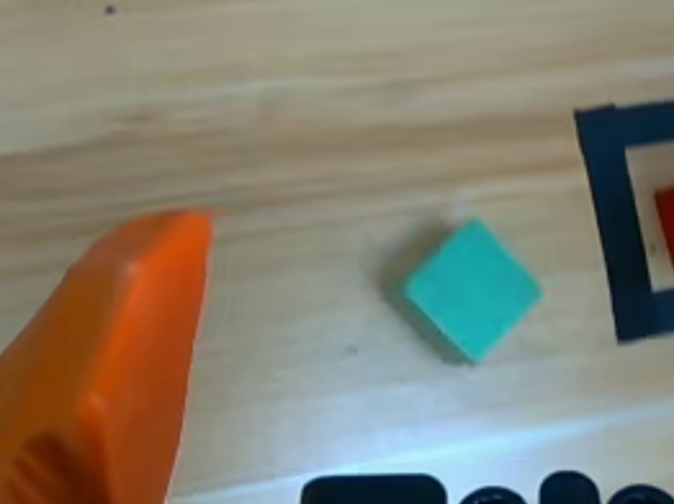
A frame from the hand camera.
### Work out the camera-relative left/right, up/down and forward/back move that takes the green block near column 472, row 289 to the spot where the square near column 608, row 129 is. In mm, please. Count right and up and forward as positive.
[62, 63, 69]

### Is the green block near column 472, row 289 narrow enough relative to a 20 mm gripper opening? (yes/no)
No

